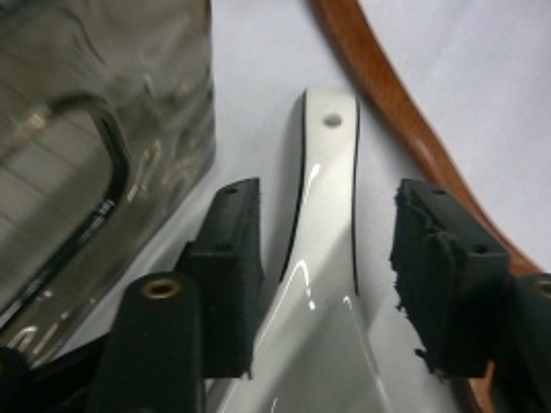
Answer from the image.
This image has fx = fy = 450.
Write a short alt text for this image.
Black gripper jaws on either side of a shiny white utensil handle.
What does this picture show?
A black gripper is open around the handle of a glossy white spoon-like utensil lying on a white surface, with a clear container and a curved brown wooden item nearby.
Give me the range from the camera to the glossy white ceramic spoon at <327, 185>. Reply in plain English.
Somewhere near 115 mm.
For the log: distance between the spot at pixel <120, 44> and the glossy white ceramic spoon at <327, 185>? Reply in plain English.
That's roughly 65 mm.
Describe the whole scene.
Two worn black gripper fingers sit on either side of a glossy white utensil with a dark edge and a small hole at the end of its handle. A see-through container with a dark, rounded outline on it is on the left, and a curved reddish-brown wooden item runs down the right. Everything rests on a plain white surface.
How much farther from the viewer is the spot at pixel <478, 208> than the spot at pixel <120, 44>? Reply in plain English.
The gap is 49 mm.
